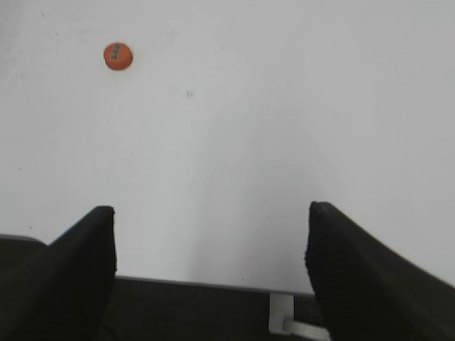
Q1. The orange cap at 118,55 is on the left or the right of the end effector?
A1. Left

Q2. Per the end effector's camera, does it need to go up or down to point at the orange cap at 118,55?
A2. Up

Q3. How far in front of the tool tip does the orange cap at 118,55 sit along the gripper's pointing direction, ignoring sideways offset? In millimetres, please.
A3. Approximately 292 mm

